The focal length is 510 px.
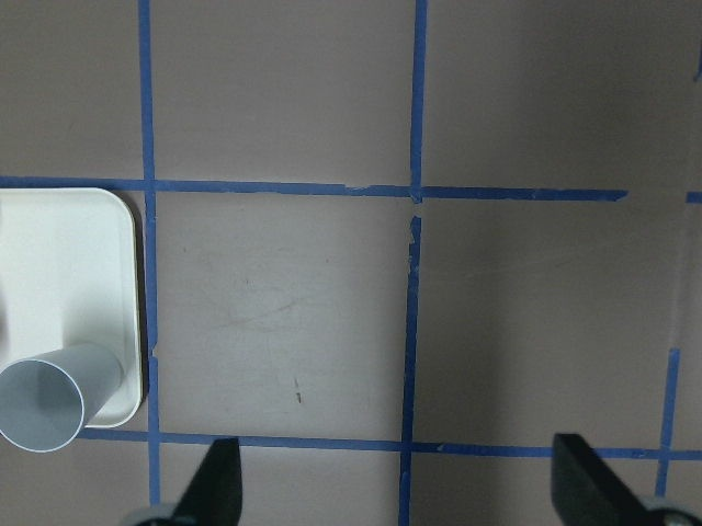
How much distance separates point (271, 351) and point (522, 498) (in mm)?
278

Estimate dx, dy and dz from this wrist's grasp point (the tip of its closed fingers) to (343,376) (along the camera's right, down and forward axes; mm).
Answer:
(-22, 47, 316)

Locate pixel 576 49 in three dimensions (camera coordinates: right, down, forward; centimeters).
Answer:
(19.1, -18.5, 43.6)

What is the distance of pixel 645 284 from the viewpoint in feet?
1.503

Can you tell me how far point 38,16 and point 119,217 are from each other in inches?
7.39

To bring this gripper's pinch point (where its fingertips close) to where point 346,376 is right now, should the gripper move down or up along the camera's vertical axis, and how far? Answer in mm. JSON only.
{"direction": "down", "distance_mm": 47}

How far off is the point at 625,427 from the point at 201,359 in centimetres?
40.2

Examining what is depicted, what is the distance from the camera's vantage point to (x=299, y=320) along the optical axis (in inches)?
18.53

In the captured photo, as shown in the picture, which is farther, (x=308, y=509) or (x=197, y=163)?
(x=308, y=509)

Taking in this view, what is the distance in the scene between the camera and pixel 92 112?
0.453m

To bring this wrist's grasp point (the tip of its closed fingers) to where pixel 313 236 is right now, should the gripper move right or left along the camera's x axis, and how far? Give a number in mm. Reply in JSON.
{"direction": "left", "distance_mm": 50}

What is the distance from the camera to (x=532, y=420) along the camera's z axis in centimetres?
47.6

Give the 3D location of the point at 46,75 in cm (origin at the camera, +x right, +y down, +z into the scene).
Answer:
(-27.3, -16.9, 45.0)

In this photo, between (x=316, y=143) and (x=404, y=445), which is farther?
(x=404, y=445)

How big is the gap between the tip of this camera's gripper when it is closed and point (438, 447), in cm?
34.8

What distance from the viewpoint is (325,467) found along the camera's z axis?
48.7 centimetres

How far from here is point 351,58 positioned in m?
0.441

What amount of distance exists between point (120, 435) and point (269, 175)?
0.946 ft

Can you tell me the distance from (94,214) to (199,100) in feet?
0.460

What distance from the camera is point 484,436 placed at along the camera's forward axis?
0.479 metres

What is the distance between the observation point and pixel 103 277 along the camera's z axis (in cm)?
46.8

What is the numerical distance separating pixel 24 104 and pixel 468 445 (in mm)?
512

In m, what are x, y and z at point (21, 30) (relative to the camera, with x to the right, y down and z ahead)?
(-0.294, -0.208, 0.446)

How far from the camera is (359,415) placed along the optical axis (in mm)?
480
